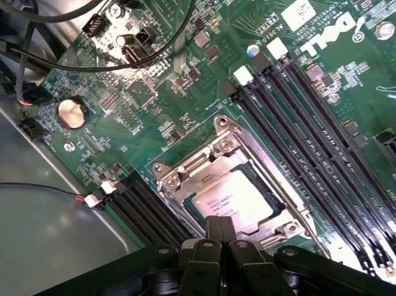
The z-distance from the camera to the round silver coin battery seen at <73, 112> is 187 mm.
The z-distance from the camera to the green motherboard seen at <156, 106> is 176 mm.
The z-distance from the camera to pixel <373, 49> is 138 mm.
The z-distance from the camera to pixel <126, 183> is 184 mm.
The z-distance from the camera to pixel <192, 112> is 172 mm.
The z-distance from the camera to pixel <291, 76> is 147 mm.
